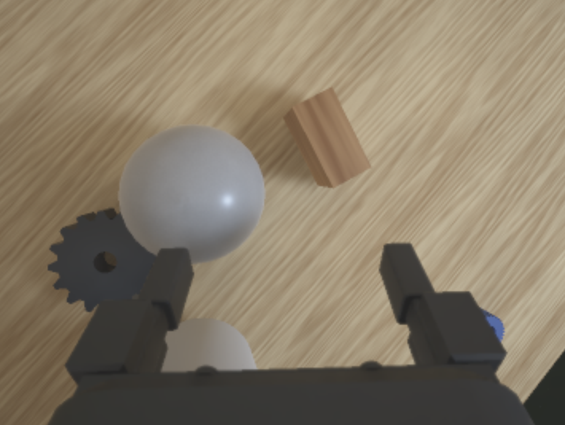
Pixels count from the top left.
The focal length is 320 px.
Report the depth value at the gear at (93, 266). (Unit: cm) Round it. Answer: 17
What's the distance from my viewpoint to the block at (327, 139) (cm)? Round it. Answer: 16
Tell me the distance between the camera and the ball at (191, 193). (Unit: cm) Round it. Answer: 13
